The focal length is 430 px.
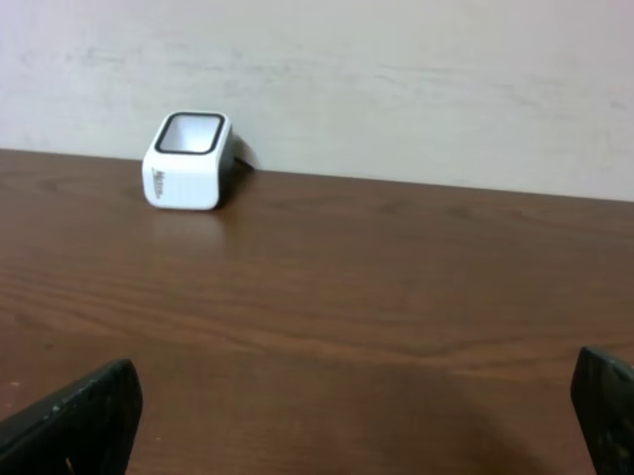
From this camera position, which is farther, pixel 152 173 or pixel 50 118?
pixel 50 118

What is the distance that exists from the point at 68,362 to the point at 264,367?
14.0cm

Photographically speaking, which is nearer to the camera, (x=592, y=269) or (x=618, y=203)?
(x=592, y=269)

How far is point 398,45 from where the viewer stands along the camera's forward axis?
1.634 ft

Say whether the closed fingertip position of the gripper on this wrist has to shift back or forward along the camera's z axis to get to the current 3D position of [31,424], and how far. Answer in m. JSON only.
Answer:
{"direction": "back", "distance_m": 0.024}

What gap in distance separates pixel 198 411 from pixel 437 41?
0.453 metres

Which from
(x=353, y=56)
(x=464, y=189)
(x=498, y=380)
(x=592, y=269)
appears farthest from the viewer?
(x=464, y=189)

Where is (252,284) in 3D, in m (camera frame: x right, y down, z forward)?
(-0.057, 0.043, 0.395)

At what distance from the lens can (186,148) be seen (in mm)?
502

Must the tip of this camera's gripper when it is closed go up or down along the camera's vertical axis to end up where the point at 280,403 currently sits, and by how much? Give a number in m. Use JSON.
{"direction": "down", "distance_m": 0.076}

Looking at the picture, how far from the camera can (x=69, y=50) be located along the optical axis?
57.7 centimetres

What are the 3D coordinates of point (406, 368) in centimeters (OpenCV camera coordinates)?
(6.6, 9.6, 31.1)

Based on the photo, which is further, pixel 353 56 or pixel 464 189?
pixel 464 189

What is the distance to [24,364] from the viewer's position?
31.7 centimetres

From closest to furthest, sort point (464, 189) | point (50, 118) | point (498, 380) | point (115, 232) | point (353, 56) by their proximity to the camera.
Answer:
1. point (498, 380)
2. point (115, 232)
3. point (353, 56)
4. point (464, 189)
5. point (50, 118)

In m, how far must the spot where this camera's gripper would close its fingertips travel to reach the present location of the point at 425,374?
0.232

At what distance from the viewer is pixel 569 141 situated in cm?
51.5

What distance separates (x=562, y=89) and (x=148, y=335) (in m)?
0.513

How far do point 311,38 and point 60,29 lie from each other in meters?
0.325

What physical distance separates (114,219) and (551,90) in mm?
528

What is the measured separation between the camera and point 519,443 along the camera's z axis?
258 millimetres

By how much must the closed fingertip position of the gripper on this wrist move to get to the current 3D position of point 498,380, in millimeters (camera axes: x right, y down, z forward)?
(124, 69, 205)

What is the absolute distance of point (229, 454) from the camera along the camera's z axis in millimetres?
257

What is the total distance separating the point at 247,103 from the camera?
56.8 centimetres

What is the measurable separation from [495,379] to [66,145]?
0.650 metres

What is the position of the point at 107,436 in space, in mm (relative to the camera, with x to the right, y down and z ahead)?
(-39, 38, 84)

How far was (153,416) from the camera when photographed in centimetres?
28.1
